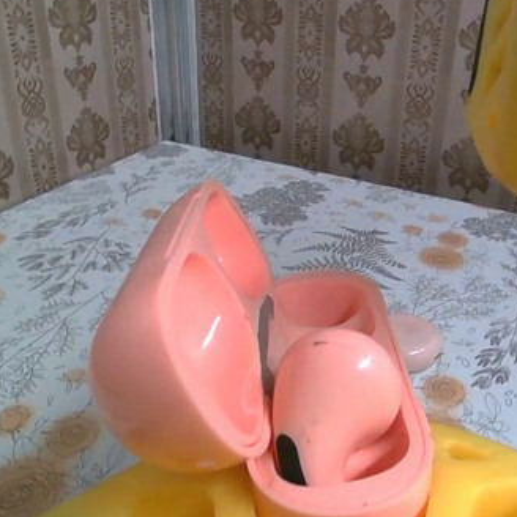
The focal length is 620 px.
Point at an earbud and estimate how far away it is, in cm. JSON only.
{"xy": [336, 394], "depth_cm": 6.6}
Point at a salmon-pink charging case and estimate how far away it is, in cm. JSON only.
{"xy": [175, 355], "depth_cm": 5.6}
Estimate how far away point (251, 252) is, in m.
0.106
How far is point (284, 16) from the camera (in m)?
0.733
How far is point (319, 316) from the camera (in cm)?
11.2
